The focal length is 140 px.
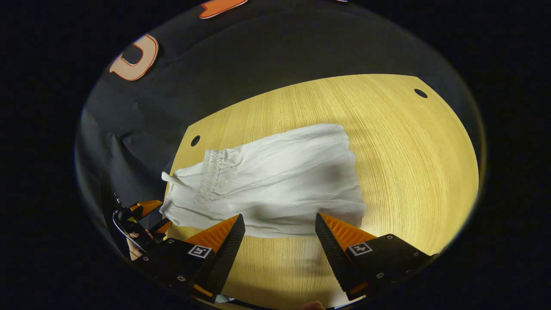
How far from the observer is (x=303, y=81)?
39.8 cm

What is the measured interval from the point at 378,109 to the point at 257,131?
32.6cm

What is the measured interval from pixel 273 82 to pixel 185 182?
47.3 cm

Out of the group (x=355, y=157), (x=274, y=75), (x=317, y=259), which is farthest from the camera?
(x=274, y=75)

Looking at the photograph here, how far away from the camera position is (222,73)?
0.35m

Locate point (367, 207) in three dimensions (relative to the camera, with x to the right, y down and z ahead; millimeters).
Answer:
(149, 91, 177)

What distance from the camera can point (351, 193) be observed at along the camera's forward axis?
172mm

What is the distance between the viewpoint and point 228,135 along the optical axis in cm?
40.7

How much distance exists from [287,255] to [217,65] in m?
0.58

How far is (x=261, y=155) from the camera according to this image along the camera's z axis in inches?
10.65

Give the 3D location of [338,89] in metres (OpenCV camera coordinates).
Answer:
(0.183, -0.230, 0.326)

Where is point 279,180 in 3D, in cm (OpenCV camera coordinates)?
(0.5, 3.8, 21.0)

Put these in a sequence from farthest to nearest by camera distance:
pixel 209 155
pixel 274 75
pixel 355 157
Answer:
1. pixel 274 75
2. pixel 209 155
3. pixel 355 157

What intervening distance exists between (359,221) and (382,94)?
0.37 metres

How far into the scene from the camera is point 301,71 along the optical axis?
35.6cm

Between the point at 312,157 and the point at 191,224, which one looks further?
the point at 191,224

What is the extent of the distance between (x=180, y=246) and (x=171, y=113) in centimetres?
60.7

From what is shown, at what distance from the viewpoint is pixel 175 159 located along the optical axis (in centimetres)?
50.4

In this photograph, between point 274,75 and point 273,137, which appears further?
point 274,75

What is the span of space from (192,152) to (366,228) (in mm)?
576

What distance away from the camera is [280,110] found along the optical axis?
367 millimetres

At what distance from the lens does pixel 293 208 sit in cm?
18.7

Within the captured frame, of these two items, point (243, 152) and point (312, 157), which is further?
point (243, 152)
